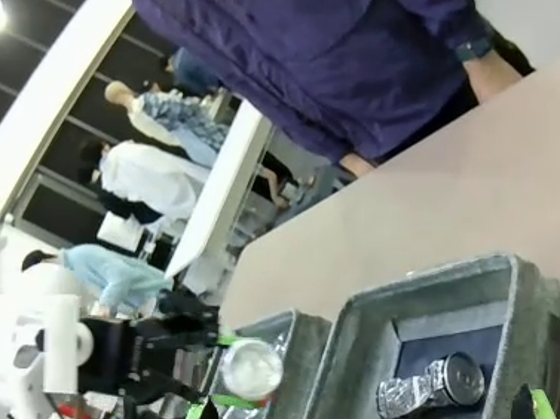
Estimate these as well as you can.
- camera range to pixel (0, 92): 232.7 inches
- camera range to pixel (531, 82): 24.8 inches
- camera range to pixel (293, 164): 152.0 inches
- camera range to pixel (352, 58): 32.0 inches
- camera range to pixel (164, 358): 17.5 inches
- camera range to pixel (20, 182): 232.6 inches
- pixel (407, 305) camera range: 23.6 inches
- spatial distance pixel (531, 82) to pixel (407, 305): 12.8 inches
